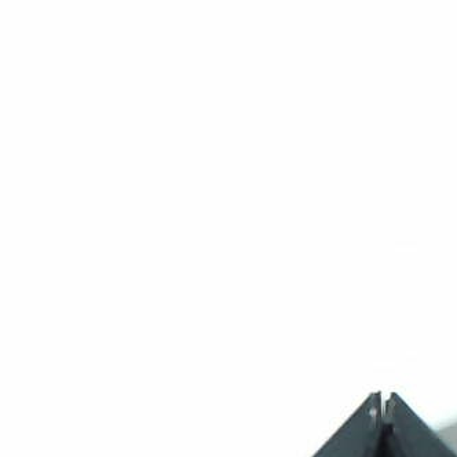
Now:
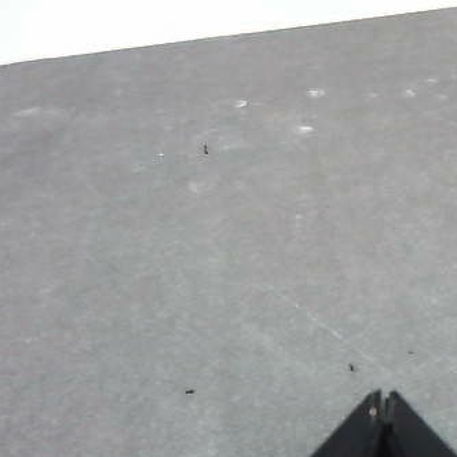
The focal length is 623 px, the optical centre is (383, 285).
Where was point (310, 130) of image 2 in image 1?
out of view
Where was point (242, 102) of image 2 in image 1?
out of view
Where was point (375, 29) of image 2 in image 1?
hidden
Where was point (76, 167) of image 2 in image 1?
out of view
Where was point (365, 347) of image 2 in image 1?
out of view
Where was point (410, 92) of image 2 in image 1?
out of view
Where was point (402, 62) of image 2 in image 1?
out of view
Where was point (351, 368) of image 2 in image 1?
out of view
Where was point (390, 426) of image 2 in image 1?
on the gripper
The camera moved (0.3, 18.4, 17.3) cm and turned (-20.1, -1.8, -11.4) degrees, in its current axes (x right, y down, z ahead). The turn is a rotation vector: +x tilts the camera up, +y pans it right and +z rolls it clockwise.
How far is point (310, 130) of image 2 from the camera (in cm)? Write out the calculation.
Same point in image 1: out of view, so can't triangulate
Estimated depth ≈ 48.6 cm
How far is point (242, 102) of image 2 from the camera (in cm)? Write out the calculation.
Same point in image 1: out of view, so can't triangulate
Estimated depth ≈ 53.6 cm
